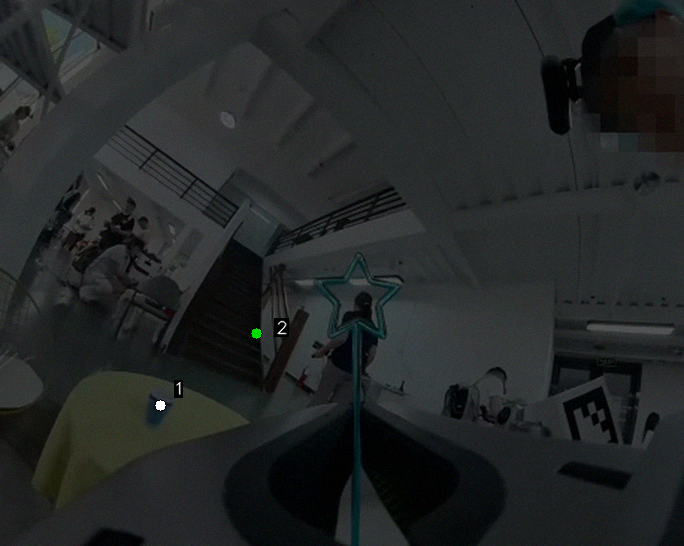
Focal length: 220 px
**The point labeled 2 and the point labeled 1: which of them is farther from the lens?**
the point labeled 2

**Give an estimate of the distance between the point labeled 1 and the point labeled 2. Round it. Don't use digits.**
three hundred forty-one centimetres

